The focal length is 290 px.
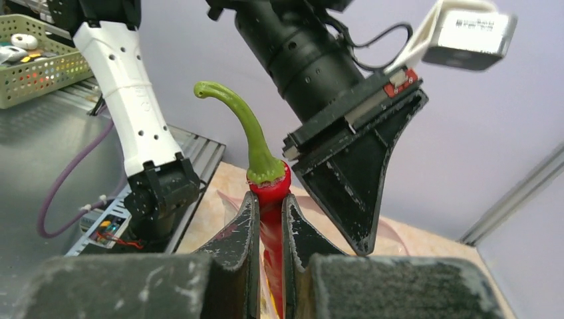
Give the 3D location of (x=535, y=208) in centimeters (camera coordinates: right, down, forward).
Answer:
(59.8, 11.1, 67.2)

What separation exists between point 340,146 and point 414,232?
2.072ft

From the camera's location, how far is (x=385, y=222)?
0.713 meters

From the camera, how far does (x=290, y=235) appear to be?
0.093 m

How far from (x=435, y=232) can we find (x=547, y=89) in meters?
0.434

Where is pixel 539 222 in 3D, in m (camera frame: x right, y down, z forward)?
(0.590, 0.140, 0.652)

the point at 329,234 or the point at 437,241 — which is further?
the point at 437,241

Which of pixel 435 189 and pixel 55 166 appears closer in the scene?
pixel 55 166

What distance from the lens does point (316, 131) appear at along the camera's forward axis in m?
0.186

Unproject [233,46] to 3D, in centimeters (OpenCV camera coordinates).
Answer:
(-10.3, -24.1, 60.2)

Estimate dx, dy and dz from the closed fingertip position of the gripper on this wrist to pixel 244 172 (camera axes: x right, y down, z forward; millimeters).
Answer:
(-85, 5, 530)

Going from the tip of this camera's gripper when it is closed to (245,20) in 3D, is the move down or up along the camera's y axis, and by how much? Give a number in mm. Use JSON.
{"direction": "up", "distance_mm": 125}

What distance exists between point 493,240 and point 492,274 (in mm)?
87

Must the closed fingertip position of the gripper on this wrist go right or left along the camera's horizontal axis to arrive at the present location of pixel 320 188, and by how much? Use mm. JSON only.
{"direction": "right", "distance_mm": 32}

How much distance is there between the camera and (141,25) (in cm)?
59.9

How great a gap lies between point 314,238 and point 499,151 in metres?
0.760

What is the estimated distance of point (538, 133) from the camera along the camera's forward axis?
629mm

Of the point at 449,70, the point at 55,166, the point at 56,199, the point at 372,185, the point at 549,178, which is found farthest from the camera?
the point at 549,178

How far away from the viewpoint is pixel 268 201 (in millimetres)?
130

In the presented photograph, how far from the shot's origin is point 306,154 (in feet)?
0.660

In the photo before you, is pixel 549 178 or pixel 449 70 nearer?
pixel 449 70

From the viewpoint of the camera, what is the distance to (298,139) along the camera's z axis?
0.618ft

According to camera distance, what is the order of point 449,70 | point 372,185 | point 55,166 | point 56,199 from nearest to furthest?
point 372,185 → point 56,199 → point 55,166 → point 449,70

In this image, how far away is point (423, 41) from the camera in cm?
17.4

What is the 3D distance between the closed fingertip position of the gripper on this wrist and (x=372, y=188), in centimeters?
8.7

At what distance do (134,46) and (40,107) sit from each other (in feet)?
1.276
